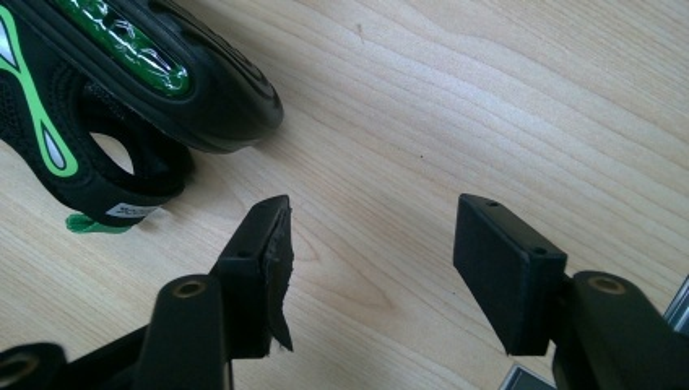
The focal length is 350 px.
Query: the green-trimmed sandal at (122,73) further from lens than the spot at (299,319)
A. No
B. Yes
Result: A
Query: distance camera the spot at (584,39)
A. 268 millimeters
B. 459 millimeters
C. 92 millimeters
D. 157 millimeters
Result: D
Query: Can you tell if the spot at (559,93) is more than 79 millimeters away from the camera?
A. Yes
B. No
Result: A
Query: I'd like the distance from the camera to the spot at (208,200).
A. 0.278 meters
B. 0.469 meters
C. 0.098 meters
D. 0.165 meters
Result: D
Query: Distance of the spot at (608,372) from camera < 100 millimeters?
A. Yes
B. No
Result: A
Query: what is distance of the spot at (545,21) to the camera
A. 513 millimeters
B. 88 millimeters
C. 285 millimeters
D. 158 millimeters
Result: D
